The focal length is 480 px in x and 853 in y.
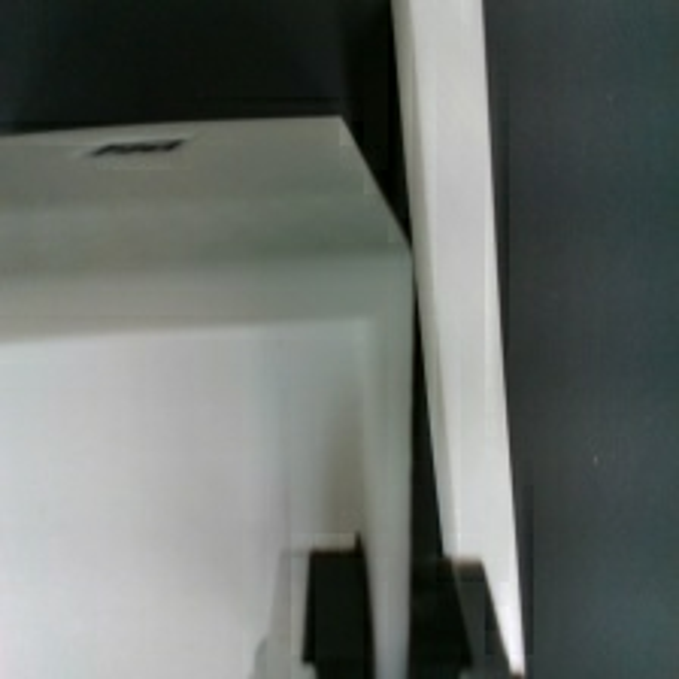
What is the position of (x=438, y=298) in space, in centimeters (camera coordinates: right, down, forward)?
(3.0, -0.6, 15.4)

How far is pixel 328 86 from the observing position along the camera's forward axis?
0.17 metres

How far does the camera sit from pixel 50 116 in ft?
0.53

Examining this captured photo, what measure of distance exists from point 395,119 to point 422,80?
0.03 metres

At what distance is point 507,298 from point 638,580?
0.329 feet

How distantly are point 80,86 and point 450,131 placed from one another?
12.2 cm

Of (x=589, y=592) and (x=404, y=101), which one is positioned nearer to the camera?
(x=404, y=101)

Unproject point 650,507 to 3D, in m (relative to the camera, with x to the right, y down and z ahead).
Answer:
(0.132, 0.042, 0.207)

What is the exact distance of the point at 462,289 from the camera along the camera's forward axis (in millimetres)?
153

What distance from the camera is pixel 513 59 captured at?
171 millimetres

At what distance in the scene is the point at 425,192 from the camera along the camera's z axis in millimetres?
148

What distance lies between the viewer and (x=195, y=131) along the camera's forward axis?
0.16 metres

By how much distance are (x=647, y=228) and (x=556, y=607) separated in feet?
0.32

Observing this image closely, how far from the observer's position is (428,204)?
0.15 meters

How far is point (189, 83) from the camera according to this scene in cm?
16.4

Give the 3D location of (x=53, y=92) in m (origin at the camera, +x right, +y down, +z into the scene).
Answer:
(-0.098, -0.046, 0.161)

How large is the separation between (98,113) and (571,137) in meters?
0.17

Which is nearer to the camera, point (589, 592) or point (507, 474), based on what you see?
point (507, 474)

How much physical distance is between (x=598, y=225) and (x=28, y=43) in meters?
0.20

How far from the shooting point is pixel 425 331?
6.51 inches

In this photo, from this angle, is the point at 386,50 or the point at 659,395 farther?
the point at 659,395
